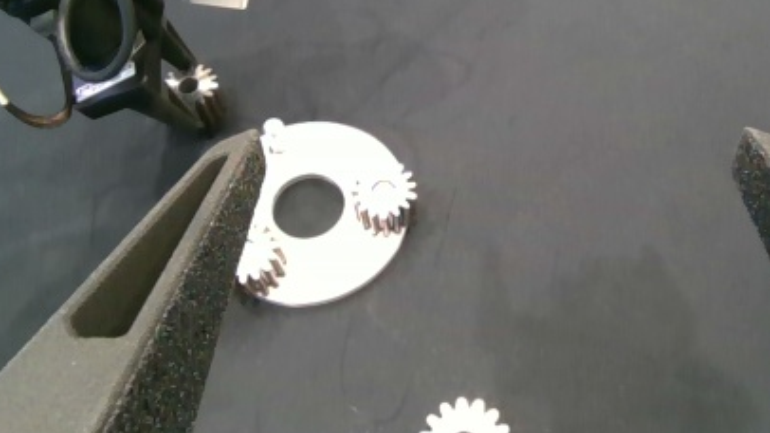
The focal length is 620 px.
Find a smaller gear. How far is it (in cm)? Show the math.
Location: (264, 261)
Edges: (253, 292), (272, 235)
Size in the image = √((272 - 253)² + (292 - 235)²) = 60 px
Real size ≈ 3.8 cm
Distance = focal length × real size / size in the image = 620 × 3.8 / 60 = 39.3 cm
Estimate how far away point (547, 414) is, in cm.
36.3
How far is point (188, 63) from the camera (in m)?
0.454
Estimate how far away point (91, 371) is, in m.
0.072
